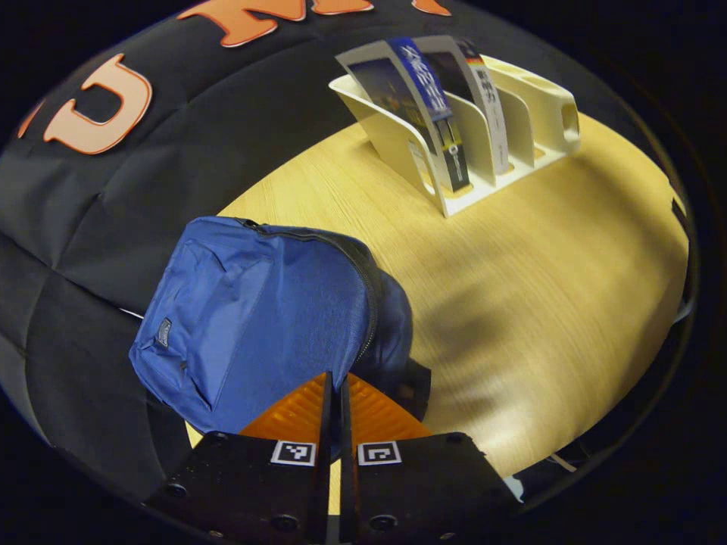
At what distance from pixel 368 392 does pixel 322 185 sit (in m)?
0.399

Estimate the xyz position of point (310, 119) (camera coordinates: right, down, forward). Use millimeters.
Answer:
(-112, -416, 459)

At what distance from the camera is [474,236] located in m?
0.236

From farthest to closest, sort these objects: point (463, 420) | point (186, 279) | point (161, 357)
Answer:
1. point (186, 279)
2. point (161, 357)
3. point (463, 420)

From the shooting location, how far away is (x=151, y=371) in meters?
0.209

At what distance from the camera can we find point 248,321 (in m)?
0.228

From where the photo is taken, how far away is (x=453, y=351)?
190 millimetres

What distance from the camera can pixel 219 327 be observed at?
23.8 centimetres

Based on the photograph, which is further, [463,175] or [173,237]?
[173,237]

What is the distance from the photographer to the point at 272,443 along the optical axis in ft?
0.196

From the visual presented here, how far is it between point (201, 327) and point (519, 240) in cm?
38.2

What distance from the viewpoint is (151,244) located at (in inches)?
19.78

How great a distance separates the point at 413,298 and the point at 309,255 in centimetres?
11.1

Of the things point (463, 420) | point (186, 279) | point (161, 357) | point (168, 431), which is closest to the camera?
point (463, 420)

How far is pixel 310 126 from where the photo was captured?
1.561 ft

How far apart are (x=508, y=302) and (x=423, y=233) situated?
0.127 metres

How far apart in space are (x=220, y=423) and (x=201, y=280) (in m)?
0.221

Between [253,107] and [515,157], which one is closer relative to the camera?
[515,157]

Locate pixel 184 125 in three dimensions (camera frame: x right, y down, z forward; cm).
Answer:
(-37.2, -37.5, 32.3)

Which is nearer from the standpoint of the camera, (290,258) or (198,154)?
(290,258)

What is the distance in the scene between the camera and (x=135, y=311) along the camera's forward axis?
52.5cm

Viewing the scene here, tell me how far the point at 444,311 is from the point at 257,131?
562mm

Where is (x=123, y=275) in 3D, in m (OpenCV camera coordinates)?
(-0.709, 0.007, 0.455)
